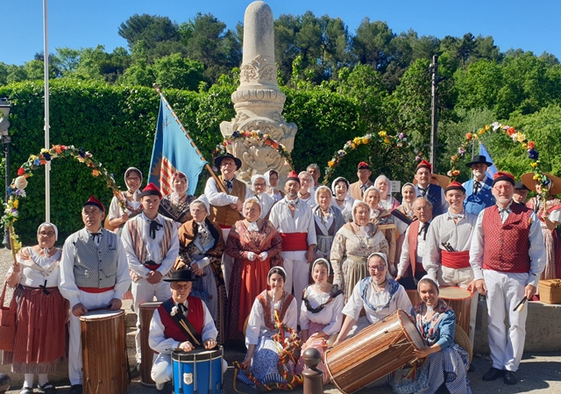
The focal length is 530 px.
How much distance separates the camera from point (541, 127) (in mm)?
27641

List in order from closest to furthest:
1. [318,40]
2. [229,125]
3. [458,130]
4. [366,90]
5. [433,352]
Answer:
[433,352] < [229,125] < [366,90] < [458,130] < [318,40]

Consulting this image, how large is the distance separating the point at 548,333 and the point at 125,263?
4.68 m

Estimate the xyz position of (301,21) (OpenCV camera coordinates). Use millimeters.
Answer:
(2052, -16751, 50750)

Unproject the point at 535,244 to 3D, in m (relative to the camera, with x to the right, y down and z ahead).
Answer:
(2.39, 0.44, 4.98)

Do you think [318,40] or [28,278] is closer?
[28,278]

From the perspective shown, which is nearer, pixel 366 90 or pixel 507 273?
pixel 507 273

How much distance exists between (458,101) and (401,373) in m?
37.7

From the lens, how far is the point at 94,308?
4770 mm

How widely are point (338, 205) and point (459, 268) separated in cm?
189

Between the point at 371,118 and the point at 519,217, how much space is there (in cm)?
1392

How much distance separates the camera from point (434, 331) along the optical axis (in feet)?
15.5

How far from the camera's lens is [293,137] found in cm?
1021

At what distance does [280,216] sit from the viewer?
6.10m

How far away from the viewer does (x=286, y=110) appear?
14266 millimetres

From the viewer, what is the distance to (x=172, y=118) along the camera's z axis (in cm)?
790

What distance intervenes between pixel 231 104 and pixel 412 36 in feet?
139

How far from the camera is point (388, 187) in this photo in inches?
271

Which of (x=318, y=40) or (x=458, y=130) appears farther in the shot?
(x=318, y=40)

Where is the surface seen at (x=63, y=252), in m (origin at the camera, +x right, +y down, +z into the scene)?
(-1.92, 0.49, 4.71)

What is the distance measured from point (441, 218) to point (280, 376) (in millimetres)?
2297

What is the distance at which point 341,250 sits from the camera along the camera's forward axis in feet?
18.5

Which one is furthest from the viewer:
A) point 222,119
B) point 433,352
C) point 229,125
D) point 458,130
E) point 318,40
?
point 318,40
